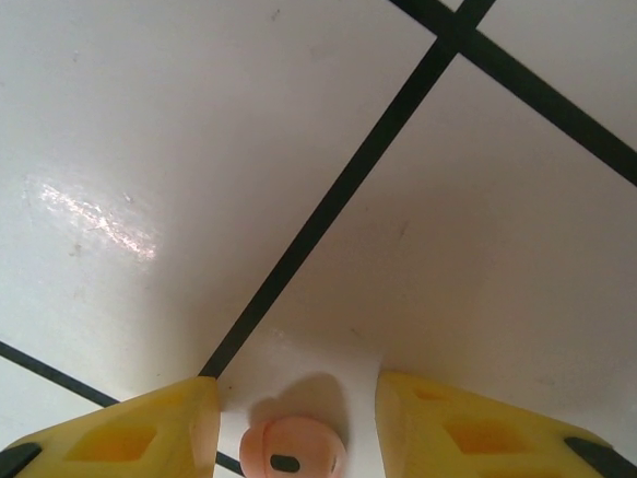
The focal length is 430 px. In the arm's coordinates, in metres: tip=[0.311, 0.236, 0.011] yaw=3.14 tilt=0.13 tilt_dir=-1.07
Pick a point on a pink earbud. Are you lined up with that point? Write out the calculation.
Pink earbud: pixel (293, 456)
Spot straight below the gripper: (296, 396)
Offset right in the picture ~ 0.000 m
Offset up in the picture ~ -0.008 m
Picture right, in the arm's axes = (cos(yaw), sin(yaw)) = (cos(3.14), sin(3.14)) = (-1.000, 0.002)
Picture up, in the arm's axes = (-sin(yaw), cos(yaw)) = (-0.002, -1.000)
Move = offset right * picture right + offset up * picture up = 0.000 * (-1.000, 0.002) + (-0.008) * (-0.002, -1.000) = (0.000, 0.008) m
Goal = tip + move = (0.311, 0.236) + (0.000, 0.008) = (0.311, 0.244) m
Distance to move = sqrt(0.000**2 + 0.008**2) = 0.008 m
Lined up (within 0.02 m)? 0.008 < 0.02, so yes
